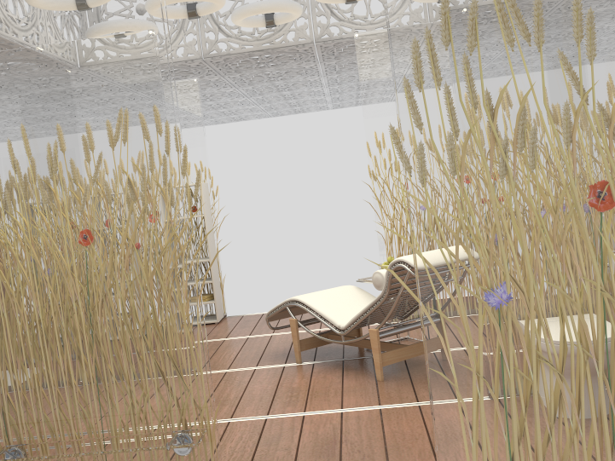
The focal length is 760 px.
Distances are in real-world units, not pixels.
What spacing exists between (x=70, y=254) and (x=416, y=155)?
185 cm

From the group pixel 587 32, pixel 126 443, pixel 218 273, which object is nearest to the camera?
pixel 587 32

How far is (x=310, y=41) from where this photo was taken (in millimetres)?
8016

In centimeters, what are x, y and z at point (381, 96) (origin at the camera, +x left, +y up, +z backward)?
(-66, 119, -671)

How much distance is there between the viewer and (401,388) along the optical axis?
4729mm

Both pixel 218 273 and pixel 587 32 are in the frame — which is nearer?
pixel 587 32

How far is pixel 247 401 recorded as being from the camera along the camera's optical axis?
15.8 feet

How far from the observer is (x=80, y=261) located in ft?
10.2

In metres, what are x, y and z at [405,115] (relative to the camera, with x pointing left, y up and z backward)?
(-0.23, 0.27, -1.78)

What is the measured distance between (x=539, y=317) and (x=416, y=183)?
0.42m

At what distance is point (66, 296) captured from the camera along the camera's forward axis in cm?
313

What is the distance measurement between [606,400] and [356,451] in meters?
2.11

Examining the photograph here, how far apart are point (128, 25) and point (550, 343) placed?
2.11m

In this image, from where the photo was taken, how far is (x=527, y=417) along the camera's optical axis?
5.93 feet

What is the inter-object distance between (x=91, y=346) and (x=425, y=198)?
6.17 ft

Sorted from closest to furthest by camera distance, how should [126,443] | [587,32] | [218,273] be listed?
[587,32], [126,443], [218,273]

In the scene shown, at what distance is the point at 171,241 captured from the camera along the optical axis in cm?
309

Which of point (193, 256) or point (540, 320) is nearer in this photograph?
point (540, 320)

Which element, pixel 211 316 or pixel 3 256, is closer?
pixel 3 256

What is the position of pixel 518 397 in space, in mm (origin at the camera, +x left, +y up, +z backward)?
(-492, -390, -1806)

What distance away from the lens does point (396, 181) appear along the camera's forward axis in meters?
6.75

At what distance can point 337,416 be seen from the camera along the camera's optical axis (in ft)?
14.2

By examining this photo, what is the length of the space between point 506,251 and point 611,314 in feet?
0.91
